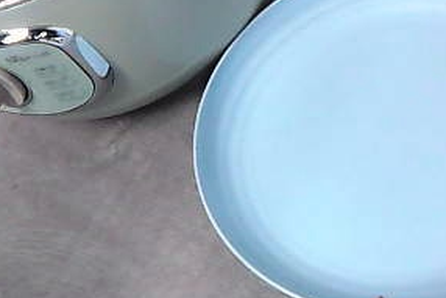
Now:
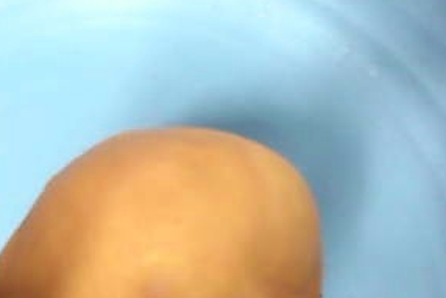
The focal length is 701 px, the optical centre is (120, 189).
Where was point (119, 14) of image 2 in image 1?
[403, 13]
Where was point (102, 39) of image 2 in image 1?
[395, 23]
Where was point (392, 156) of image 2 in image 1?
out of view
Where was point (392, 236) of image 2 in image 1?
out of view
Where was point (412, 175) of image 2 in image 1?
out of view
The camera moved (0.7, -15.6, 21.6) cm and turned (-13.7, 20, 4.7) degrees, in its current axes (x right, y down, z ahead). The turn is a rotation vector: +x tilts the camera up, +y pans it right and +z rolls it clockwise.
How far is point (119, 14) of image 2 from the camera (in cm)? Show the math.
In image 1: (403, 13)
Lens distortion: small
Corrected for the turn = (403, 13) rotated by (13.7, -20, -4.7) degrees = (135, -174)
Shift in y = -174 - 14 = -188 px
Pixels from centre = -174 - 189 = -363 px
Depth = (focal length · move down - pixels from centre · move ahead) / shift = (701 · (-15.6) - (-363) · 21.6) / (-188) = (-10935.6 - (-7840.8)) / (-188) = -3094.8 / (-188) = 16.5 cm
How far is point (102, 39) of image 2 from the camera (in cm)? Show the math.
In image 1: (395, 23)
Lens distortion: small
Corrected for the turn = (395, 23) rotated by (13.7, -20, -4.7) degrees = (127, -164)
Shift in y = -164 - 39 = -203 px
Pixels from centre = -164 - 189 = -353 px
Depth = (focal length · move down - pixels from centre · move ahead) / shift = (701 · (-15.6) - (-353) · 21.6) / (-203) = (-10935.6 - (-7624.8)) / (-203) = -3310.8 / (-203) = 16.3 cm
